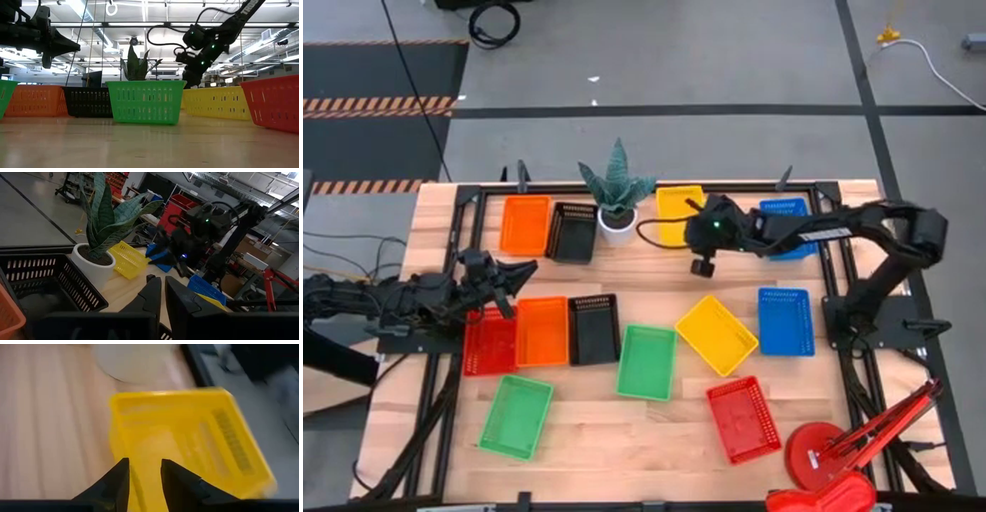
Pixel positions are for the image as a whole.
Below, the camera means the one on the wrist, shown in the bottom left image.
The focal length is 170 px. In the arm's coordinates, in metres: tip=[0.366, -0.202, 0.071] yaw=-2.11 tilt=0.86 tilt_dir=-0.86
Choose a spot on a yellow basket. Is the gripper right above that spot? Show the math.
Yellow basket: pixel (184, 444)
Going straight down, the gripper lands at: (116, 481)
Offset right in the image ~ 0.088 m
Offset up in the image ~ 0.053 m
Image right, in the arm's axes = (cos(yaw), sin(yaw)) = (cos(-2.11), sin(-2.11)) = (-0.513, -0.858)
Image up, in the arm's axes = (-sin(yaw), cos(yaw)) = (0.858, -0.513)
Move = offset right * image right + offset up * image up = 0.088 * (-0.513, -0.858) + 0.053 * (0.858, -0.513) = (0.000, -0.103) m
Goal = tip + move = (0.366, -0.202) + (0.000, -0.103) = (0.366, -0.305) m
Distance to move = sqrt(0.000**2 + (-0.103)**2) = 0.103 m
Lined up (within 0.02 m)? 0.103 >= 0.02, so no
